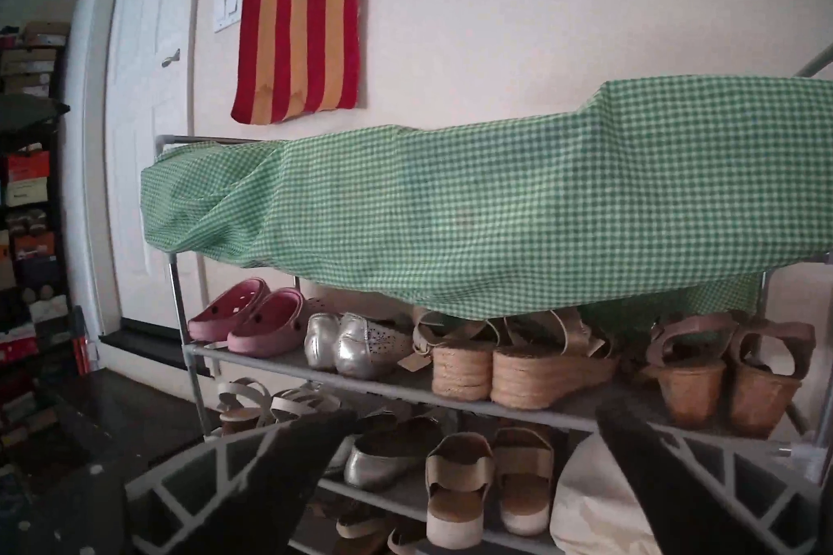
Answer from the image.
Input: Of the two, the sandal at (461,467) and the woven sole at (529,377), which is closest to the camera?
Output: the woven sole
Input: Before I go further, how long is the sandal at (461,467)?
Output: 14.2 cm
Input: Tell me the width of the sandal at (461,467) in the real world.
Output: 7.3 cm
